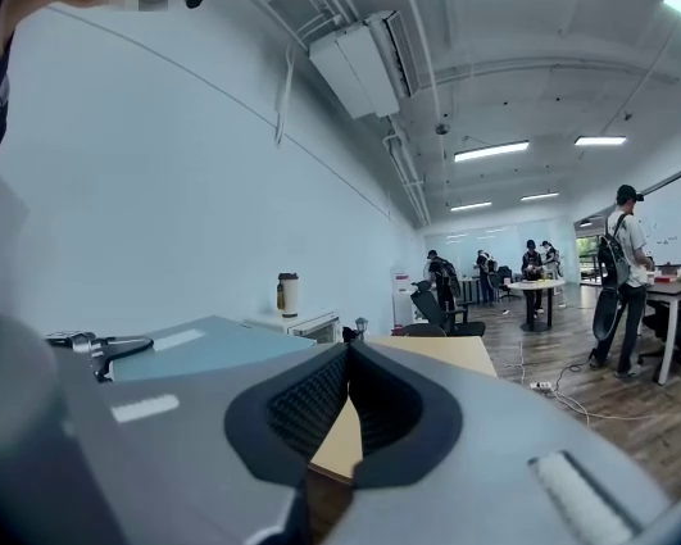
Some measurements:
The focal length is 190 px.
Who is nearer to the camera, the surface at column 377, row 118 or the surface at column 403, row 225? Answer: the surface at column 377, row 118
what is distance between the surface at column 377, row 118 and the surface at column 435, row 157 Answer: 203 centimetres
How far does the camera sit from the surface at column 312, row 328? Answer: 82 centimetres
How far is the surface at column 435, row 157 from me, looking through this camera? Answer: 363 centimetres
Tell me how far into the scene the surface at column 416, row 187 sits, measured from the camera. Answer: 358 centimetres
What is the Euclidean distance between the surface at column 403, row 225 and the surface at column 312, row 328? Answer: 397 centimetres
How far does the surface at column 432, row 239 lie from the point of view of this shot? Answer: 524 centimetres
